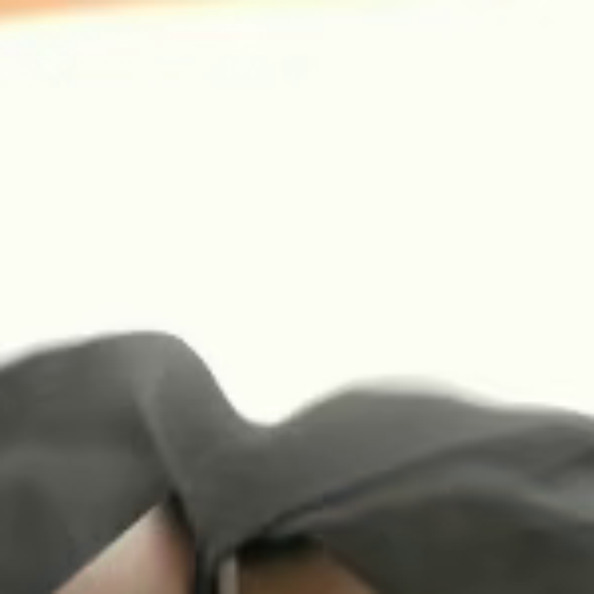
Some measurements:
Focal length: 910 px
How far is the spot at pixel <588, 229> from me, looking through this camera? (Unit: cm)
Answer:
Approximately 49.7 cm.
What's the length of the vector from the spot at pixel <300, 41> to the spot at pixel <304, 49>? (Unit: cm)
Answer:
My estimate is 0.7 cm.
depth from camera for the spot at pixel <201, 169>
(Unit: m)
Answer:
0.594 m.
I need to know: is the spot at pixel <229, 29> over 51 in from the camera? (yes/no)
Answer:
no
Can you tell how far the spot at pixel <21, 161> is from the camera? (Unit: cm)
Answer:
It's roughly 64.8 cm from the lens.
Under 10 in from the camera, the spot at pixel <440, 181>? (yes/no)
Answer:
no
